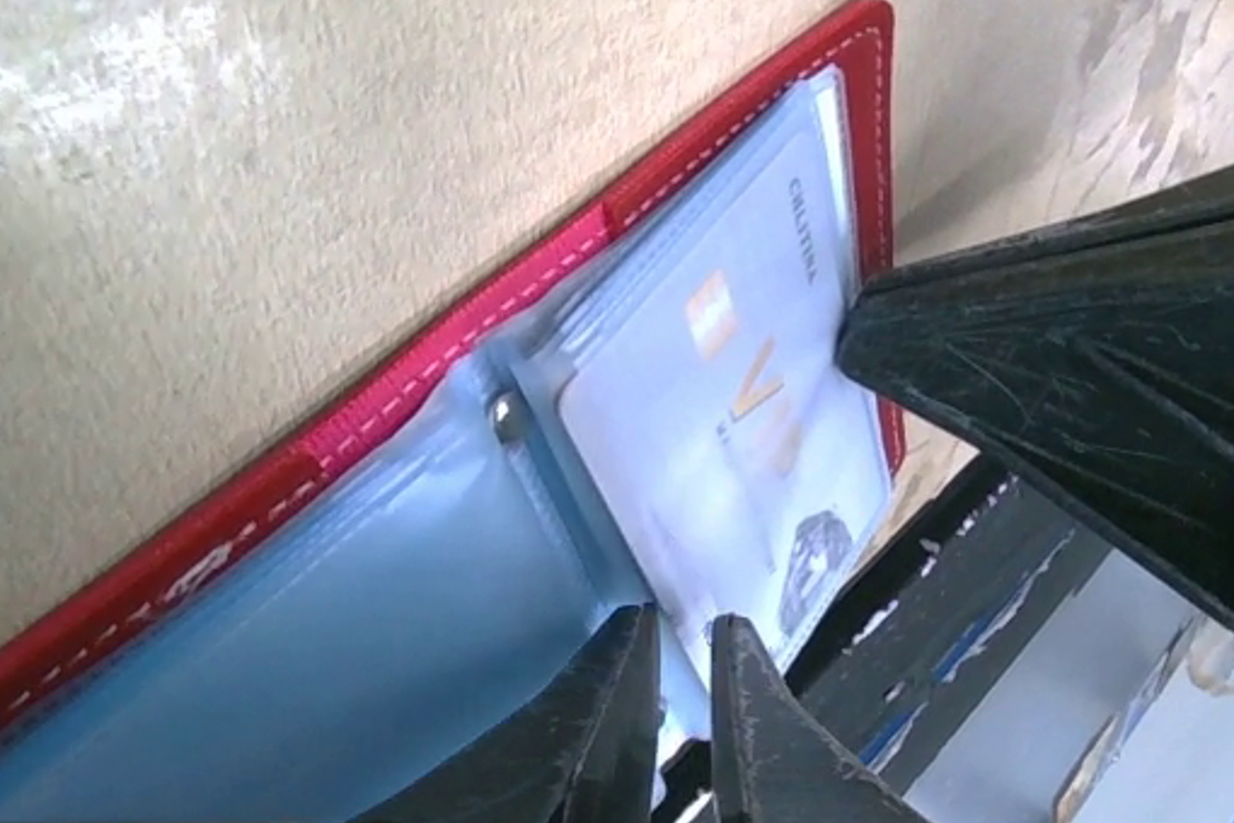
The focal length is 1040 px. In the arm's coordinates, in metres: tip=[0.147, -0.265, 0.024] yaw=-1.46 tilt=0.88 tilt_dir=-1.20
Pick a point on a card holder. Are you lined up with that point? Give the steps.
Card holder: at (327, 628)
Spot straight below the gripper: (595, 574)
Offset right in the picture ~ -0.042 m
Offset up in the picture ~ 0.024 m (measured parallel to the ground, though from here the point appears below the landing spot)
Picture right, in the arm's axes = (cos(yaw), sin(yaw)) = (cos(-1.46), sin(-1.46)) = (0.111, -0.994)
Picture up, in the arm's axes = (-sin(yaw), cos(yaw)) = (0.994, 0.111)
Move = offset right * picture right + offset up * picture up = -0.042 * (0.111, -0.994) + 0.024 * (0.994, 0.111) = (0.019, 0.044) m
Target = tip + move = (0.147, -0.265) + (0.019, 0.044) = (0.166, -0.221) m
Distance to move = sqrt(0.019**2 + 0.044**2) = 0.048 m
Lined up (within 0.02 m)? 0.048 >= 0.02, so no
